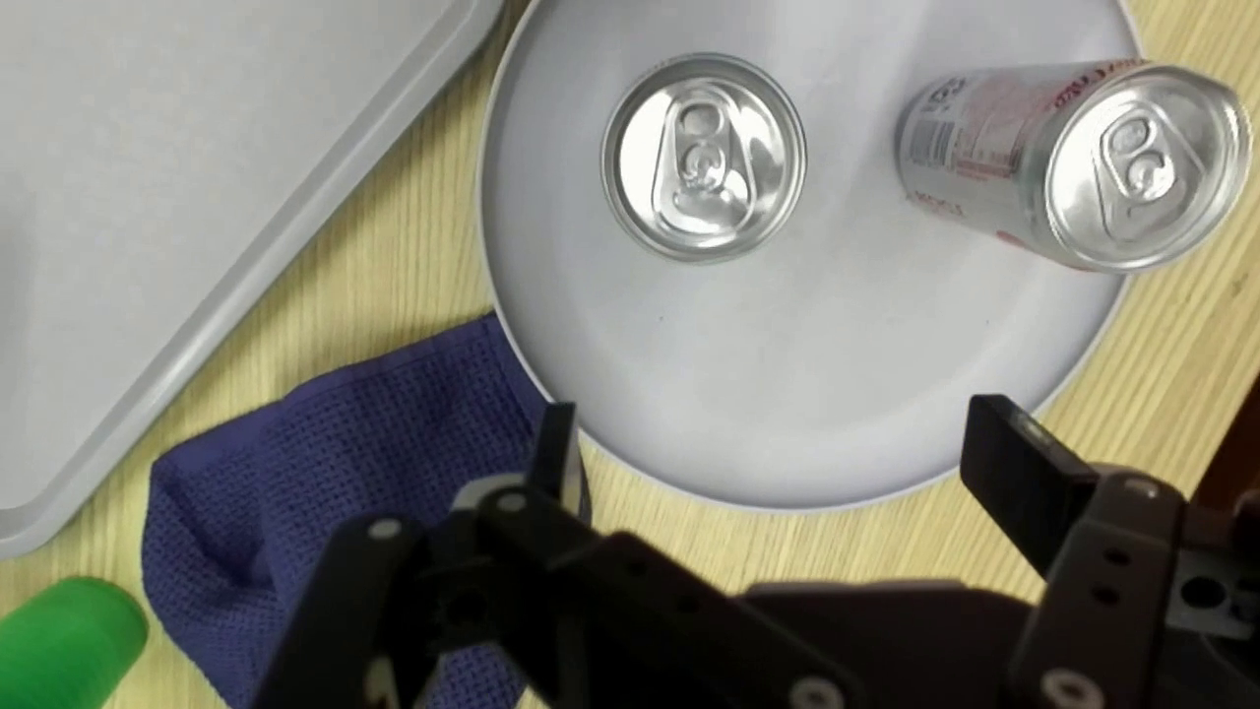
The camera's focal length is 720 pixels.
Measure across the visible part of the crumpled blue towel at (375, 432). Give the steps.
Actual size ≈ 20.6 cm
Edges: (160, 619), (500, 326)
Size in pixels = √((500 − 160)² + (619 − 326)²) = 449 px
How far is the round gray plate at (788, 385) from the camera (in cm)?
30.0
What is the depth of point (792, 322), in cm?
31.5
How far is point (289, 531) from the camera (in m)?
0.287
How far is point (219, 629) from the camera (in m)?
0.321
